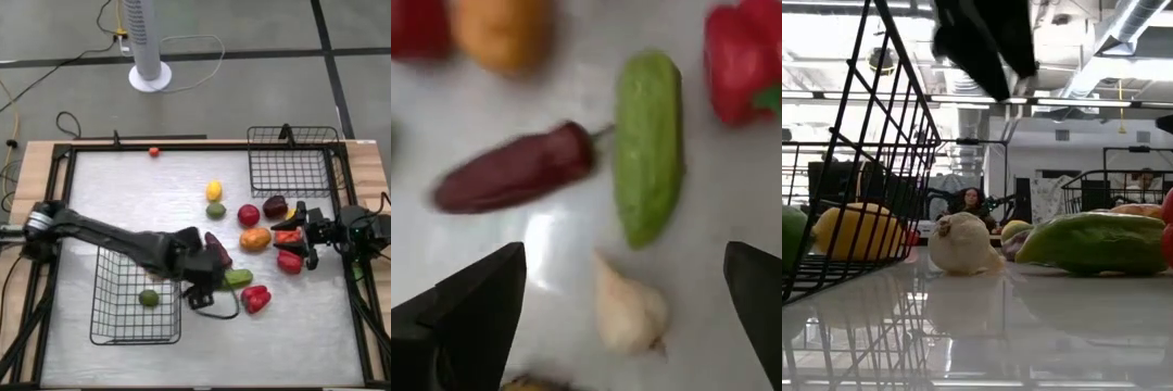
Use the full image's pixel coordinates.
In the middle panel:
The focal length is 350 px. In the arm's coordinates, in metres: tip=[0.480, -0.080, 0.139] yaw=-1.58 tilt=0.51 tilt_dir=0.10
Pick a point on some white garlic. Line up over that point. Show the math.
White garlic: at (629, 310)
Going straight down, the gripper lands at: (621, 257)
Error right in the picture ≈ 0.004 m
Error up in the picture ≈ -0.031 m
Picture right, in the arm's axes = (cos(yaw), sin(yaw)) = (cos(-1.58), sin(-1.58)) = (-0.009, -1.000)
Picture up, in the arm's axes = (-sin(yaw), cos(yaw)) = (1.000, -0.009)
Move = error right × picture right + error up × picture up = 0.004 × (-0.009, -1.000) + (-0.031) × (1.000, -0.009) = (-0.031, -0.004) m
Target = tip + move = (0.480, -0.080) + (-0.031, -0.004) = (0.449, -0.084) m
Distance to move = √((-0.031)² + (-0.004)²) = 0.031 m
Lined up already (within 0.02 m)? 0.031 ≥ 0.02, so no
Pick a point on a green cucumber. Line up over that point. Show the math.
Green cucumber: at (648, 146)
Going straight down, the gripper lands at: (621, 257)
Error right in the picture ≈ 0.016 m
Error up in the picture ≈ 0.064 m
Picture right, in the arm's axes = (cos(yaw), sin(yaw)) = (cos(-1.58), sin(-1.58)) = (-0.009, -1.000)
Picture up, in the arm's axes = (-sin(yaw), cos(yaw)) = (1.000, -0.009)
Move = error right × picture right + error up × picture up = 0.016 × (-0.009, -1.000) + 0.064 × (1.000, -0.009) = (0.064, -0.017) m
Target = tip + move = (0.480, -0.080) + (0.064, -0.017) = (0.544, -0.097) m
Distance to move = √(0.064² + (-0.017)²) = 0.066 m
Lined up already (within 0.02 m)? 0.066 ≥ 0.02, so no
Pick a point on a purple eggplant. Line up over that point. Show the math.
Purple eggplant: at (513, 168)
Going straight down, the gripper lands at: (621, 257)
Error right in the picture ≈ -0.067 m
Error up in the picture ≈ 0.055 m
Picture right, in the arm's axes = (cos(yaw), sin(yaw)) = (cos(-1.58), sin(-1.58)) = (-0.009, -1.000)
Picture up, in the arm's axes = (-sin(yaw), cos(yaw)) = (1.000, -0.009)
Move = error right × picture right + error up × picture up = -0.067 × (-0.009, -1.000) + 0.055 × (1.000, -0.009) = (0.056, 0.067) m
Target = tip + move = (0.480, -0.080) + (0.056, 0.067) = (0.536, -0.013) m
Distance to move = √(0.056² + 0.067²) = 0.087 m
Lined up already (within 0.02 m)? 0.087 ≥ 0.02, so no
